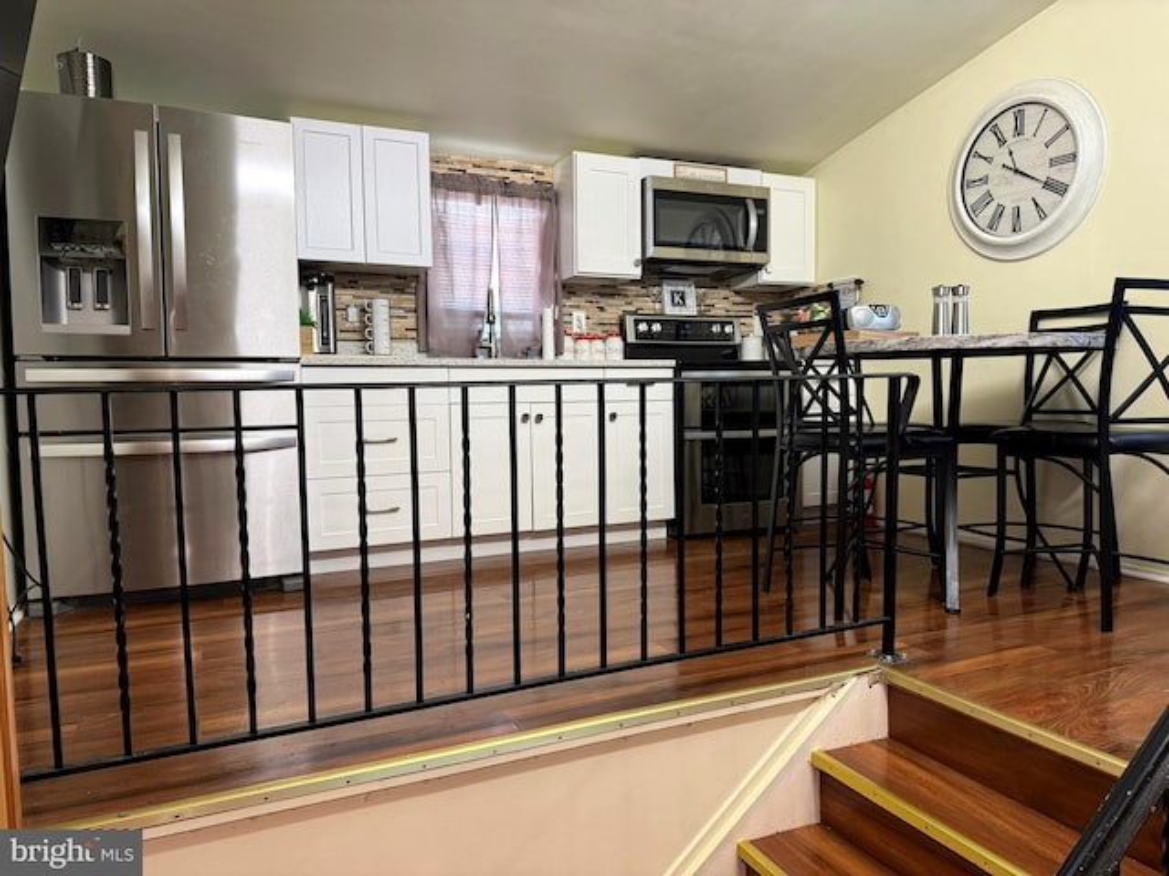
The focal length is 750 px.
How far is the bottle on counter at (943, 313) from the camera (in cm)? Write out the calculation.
Edges: (942, 284), (941, 336)
Actual span ≈ 19.9 cm
Span in the image = √((942 − 941)² + (336 − 284)²) = 52 px
Distance = focal length × actual span / span in the image = 750 × 19.9 / 52 = 287.0 cm
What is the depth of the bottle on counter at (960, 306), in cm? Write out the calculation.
Edges: (960, 283), (960, 335)
Actual span ≈ 19.4 cm
Span in the image = 335 − 283 = 52 px
Distance = focal length × actual span / span in the image = 750 × 19.4 / 52 = 279.8 cm
